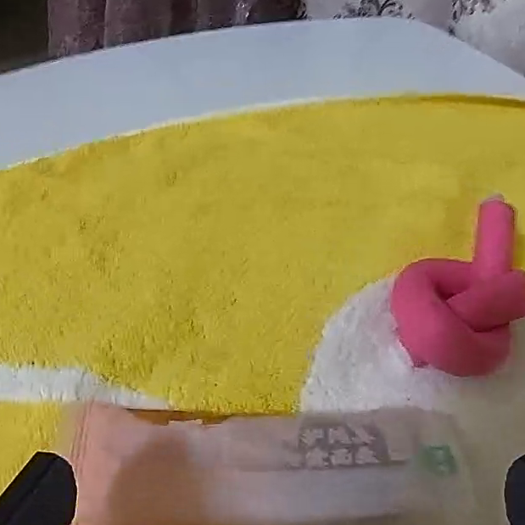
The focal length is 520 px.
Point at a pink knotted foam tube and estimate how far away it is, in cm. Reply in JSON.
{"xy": [461, 311], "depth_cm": 16.3}
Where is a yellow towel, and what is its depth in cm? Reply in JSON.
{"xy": [198, 252], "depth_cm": 20.0}
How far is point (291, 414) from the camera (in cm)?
15.3
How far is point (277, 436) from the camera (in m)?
0.141
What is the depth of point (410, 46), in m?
0.403
